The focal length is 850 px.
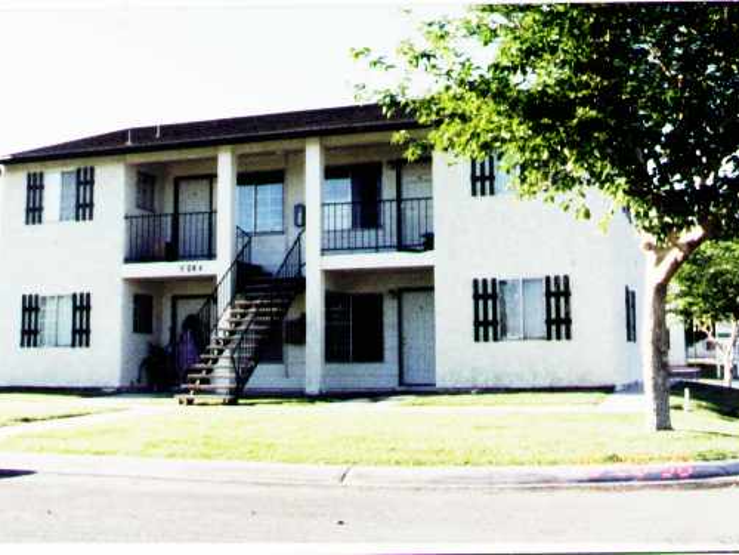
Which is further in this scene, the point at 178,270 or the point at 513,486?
the point at 178,270

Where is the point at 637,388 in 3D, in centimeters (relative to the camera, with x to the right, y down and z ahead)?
(571, 236, 1792)

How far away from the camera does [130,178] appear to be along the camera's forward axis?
20.7 m

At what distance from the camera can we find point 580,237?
1705 cm

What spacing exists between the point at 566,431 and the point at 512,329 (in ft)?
22.6

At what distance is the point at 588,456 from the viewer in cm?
864

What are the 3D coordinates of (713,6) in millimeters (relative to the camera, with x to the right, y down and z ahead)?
(3785, -2980, 9251)

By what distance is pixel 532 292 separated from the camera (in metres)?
17.3

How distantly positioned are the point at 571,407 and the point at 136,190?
12.4m

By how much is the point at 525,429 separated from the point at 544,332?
6.57m

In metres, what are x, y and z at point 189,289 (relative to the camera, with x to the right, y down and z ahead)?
(-4.48, 0.29, 21.35)

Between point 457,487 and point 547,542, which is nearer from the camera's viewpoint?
point 547,542

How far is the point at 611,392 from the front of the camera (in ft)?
52.5

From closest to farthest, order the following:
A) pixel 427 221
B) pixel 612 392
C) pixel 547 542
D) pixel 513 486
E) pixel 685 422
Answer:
1. pixel 547 542
2. pixel 513 486
3. pixel 685 422
4. pixel 612 392
5. pixel 427 221

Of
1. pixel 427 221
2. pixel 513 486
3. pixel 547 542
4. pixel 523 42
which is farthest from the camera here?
pixel 427 221

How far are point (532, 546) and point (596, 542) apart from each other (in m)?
0.46

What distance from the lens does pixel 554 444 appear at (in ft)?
31.0

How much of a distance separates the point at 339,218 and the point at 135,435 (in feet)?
31.9

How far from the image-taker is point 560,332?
55.7 feet

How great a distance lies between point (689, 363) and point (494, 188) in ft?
93.6

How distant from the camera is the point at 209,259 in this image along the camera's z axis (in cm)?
2007

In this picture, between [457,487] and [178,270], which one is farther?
[178,270]

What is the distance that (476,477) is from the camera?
26.9ft
